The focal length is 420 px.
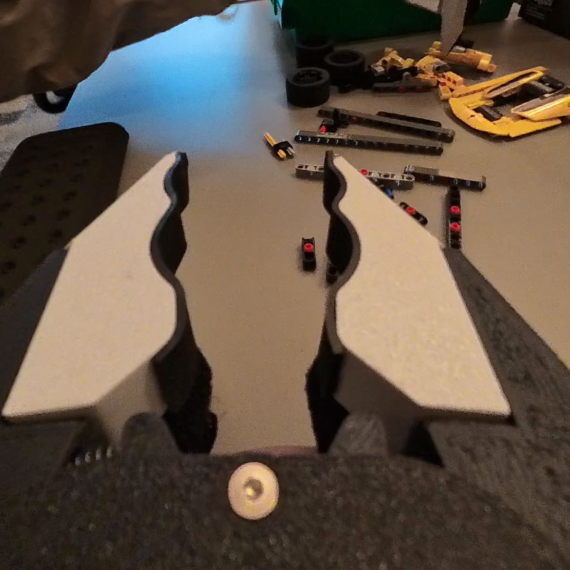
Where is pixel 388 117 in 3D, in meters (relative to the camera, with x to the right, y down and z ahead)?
(0.092, -0.152, 0.350)

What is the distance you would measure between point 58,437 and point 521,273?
252 mm

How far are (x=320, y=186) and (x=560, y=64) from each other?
0.303 metres

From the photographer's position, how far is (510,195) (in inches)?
11.40

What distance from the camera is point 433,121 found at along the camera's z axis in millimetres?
354

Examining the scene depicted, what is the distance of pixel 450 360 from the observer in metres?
0.074

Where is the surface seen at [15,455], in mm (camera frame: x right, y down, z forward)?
(-36, 22, 61)

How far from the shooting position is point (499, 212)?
281 mm

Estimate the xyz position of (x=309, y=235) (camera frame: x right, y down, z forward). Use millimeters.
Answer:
(16, -38, 279)

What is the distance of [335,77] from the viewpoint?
1.300 ft

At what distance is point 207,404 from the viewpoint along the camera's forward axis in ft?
0.700

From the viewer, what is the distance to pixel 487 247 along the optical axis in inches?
10.36

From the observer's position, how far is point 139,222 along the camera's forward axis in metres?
0.098

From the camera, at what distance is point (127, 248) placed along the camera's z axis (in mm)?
91
